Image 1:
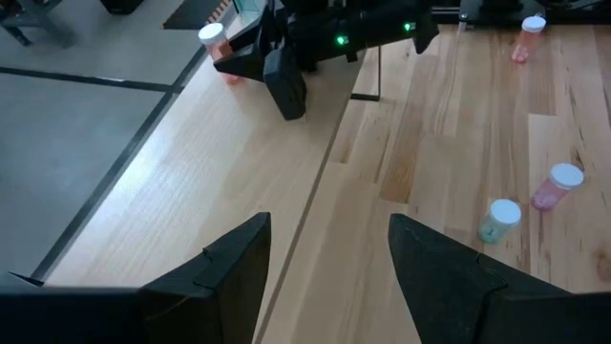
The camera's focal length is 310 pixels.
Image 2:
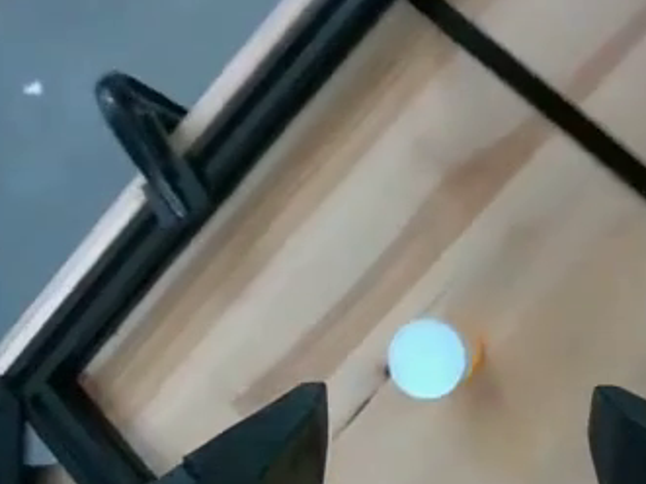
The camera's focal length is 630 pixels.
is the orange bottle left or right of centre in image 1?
left

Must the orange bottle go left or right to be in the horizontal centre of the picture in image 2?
left

